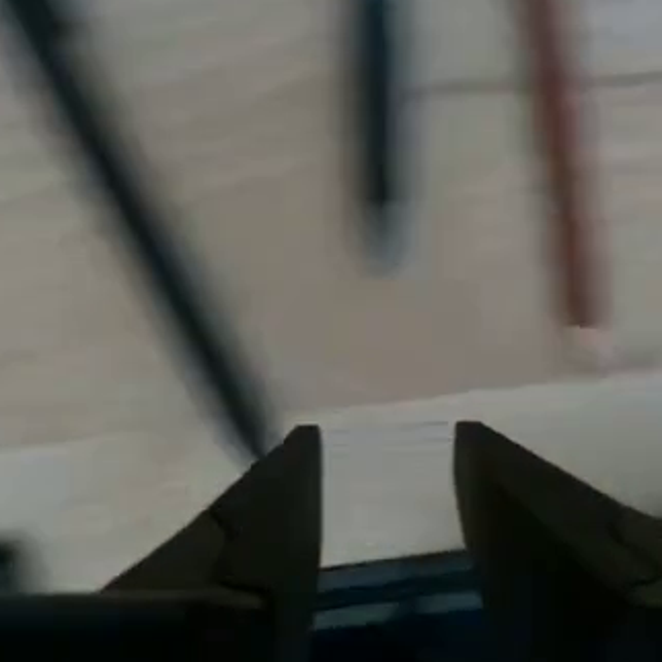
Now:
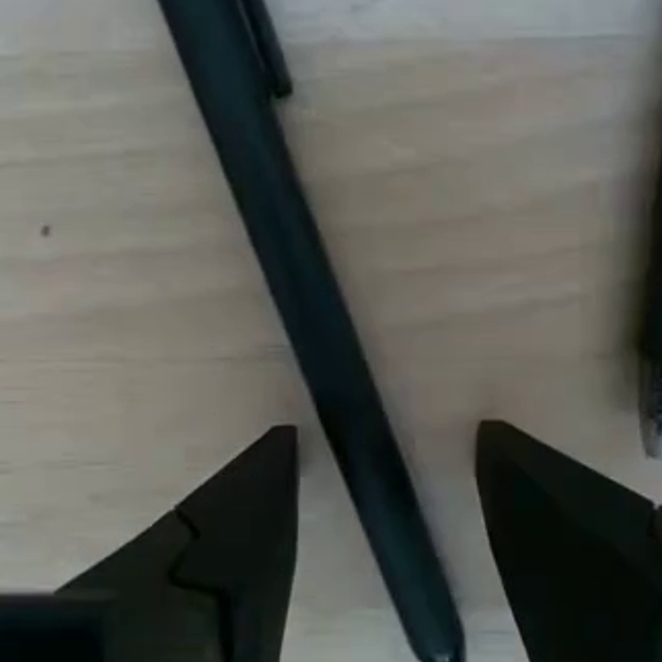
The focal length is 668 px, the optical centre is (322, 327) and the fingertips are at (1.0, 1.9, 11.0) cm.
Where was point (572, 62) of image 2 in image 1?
out of view
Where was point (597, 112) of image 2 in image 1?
[304, 28]
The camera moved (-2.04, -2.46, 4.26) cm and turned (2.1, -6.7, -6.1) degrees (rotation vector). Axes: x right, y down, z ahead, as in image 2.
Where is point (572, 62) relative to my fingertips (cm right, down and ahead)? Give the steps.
Match in image 1: out of view, so can't triangulate
Depth ≈ 9.4 cm
Right of the camera = (x − centre x) × depth / focal length = (572 − 322) × 9.4 / 668 = 3.5 cm
Down from the camera = (y − centre y) × depth / focal length = (62 − 327) × 9.4 / 668 = -3.7 cm
Offset = (right, down, depth) − fingertips = (3.5, -3.7, 9.4) − (1.0, 1.9, 11.0) = (2.5, -5.6, -1.6) cm
Between the fingers? no
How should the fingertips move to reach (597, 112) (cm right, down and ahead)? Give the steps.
Match in image 1: (304, 28)
Lens distortion: small
With the camera's turn undone = (304, 28) rotated by (-2.1, 6.7, 6.1) degrees = (412, 59)
Parallax in x = 412 − 597 = -185 px
Pixels from centre = 412 − 322 = 90 px
Depth = (focal length × move right − pixels from centre × move ahead) / parallax = (668 × (-2.04) − 90 × 4.26) / (-185) = (-1362.72 − 383.4) / (-185) = -1746.12 / (-185) = 9.4 cm
Right of the camera = (x − centre x) × depth / focal length = (597 − 322) × 9.4 / 668 = 3.9 cm
Down from the camera = (y − centre y) × depth / focal length = (112 − 327) × 9.4 / 668 = -3.0 cm
Offset = (right, down, depth) − fingertips = (3.9, -3.0, 9.4) − (1.0, 1.9, 11.0) = (2.9, -4.9, -1.6) cm
Between the fingers? no
